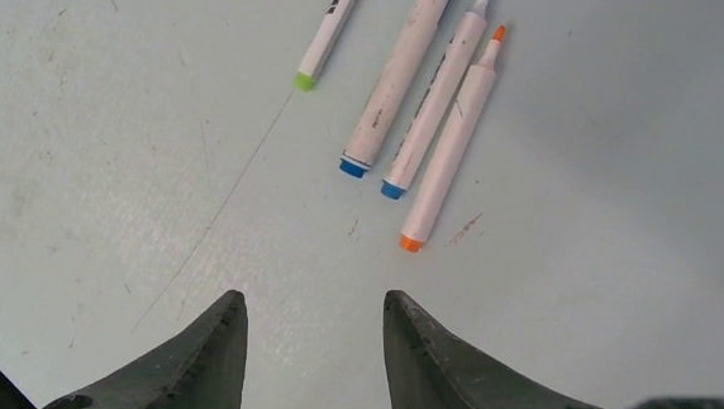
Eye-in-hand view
- What is the direct line distance between point 10,58 and point 71,123? Use centimetres.
- 6.0 centimetres
- Can you tell if point 10,58 is more than 20 centimetres away from the camera? Reply YES or NO.
- YES
- Point 715,3 — depth? Use centimetres.
- 24.7 centimetres
- What's the z-distance of point 71,123 from the camera? Use centimetres.
- 31.8 centimetres
- How far does point 165,144 sit from point 715,3? Use centimetres.
- 27.3 centimetres
